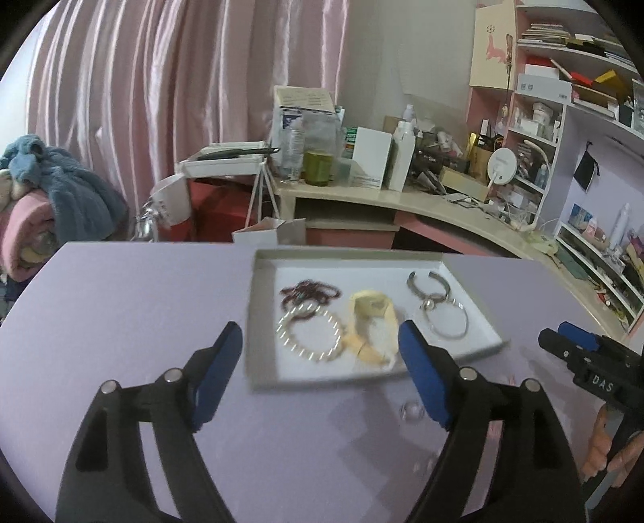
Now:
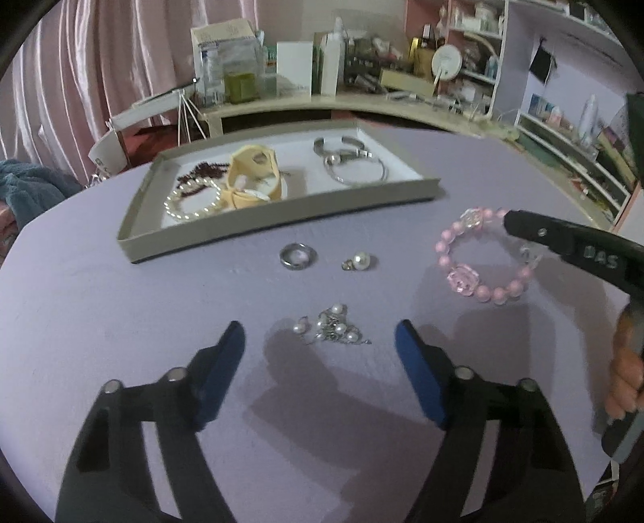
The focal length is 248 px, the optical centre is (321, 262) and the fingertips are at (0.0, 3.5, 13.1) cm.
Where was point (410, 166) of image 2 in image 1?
[488, 321]
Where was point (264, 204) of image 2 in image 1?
[387, 364]
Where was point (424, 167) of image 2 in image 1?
[499, 325]
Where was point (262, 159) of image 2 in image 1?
[379, 305]
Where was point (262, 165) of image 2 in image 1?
[377, 308]
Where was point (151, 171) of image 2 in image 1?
[253, 275]
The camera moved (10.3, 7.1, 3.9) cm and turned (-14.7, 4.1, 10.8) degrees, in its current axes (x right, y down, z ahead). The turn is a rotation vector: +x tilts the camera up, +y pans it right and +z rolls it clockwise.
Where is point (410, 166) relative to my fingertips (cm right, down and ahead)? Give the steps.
Same point in image 1: (488, 321)
Lens distortion: too large to triangulate
Depth by eye ≈ 25.3 cm
Right of the camera ≈ 10.1 cm
Down from the camera ≈ -10.9 cm
From the fingertips = (right, down, depth) - fingertips = (10.1, -10.9, 25.3) - (0.0, 3.5, 13.1) = (10.1, -14.4, 12.2) cm
Between the fingers? no
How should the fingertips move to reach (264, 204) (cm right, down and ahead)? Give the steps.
Same point in image 1: (387, 364)
Lens distortion: too large to triangulate
Depth by eye ≈ 17.3 cm
Right of the camera ≈ -4.1 cm
Down from the camera ≈ -4.3 cm
From the fingertips = (right, down, depth) - fingertips = (-4.1, -4.3, 17.3) - (0.0, 3.5, 13.1) = (-4.1, -7.8, 4.2) cm
Between the fingers? no
